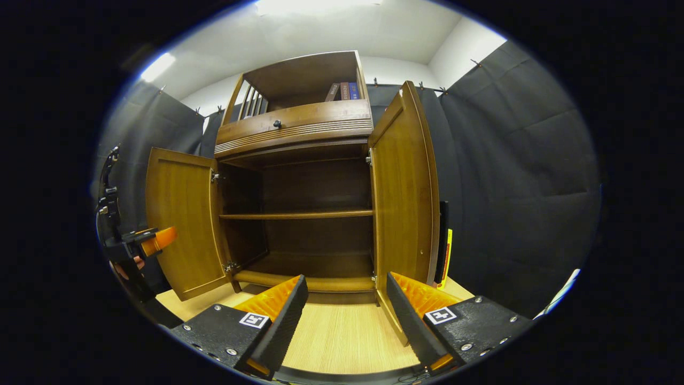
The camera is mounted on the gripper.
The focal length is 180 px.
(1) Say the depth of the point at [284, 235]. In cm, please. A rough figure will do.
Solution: 85 centimetres
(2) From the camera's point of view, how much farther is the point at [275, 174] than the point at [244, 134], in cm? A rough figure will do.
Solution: 36 centimetres
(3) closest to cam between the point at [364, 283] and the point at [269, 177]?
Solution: the point at [364, 283]
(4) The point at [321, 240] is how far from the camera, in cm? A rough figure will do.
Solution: 83 centimetres
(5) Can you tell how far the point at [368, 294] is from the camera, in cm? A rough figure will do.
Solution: 56 centimetres
